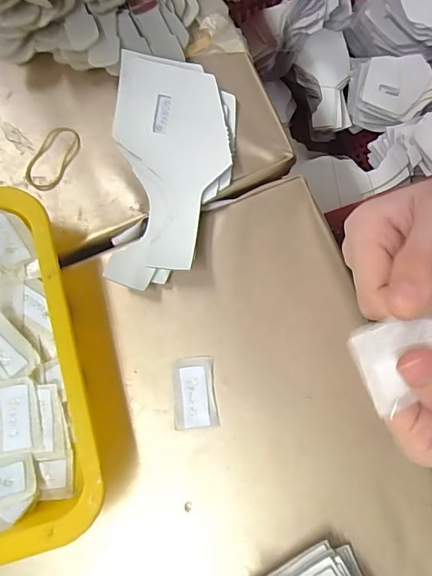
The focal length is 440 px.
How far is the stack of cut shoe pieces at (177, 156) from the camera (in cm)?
36.8
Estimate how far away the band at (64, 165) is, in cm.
37.8
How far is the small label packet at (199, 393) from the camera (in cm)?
34.3
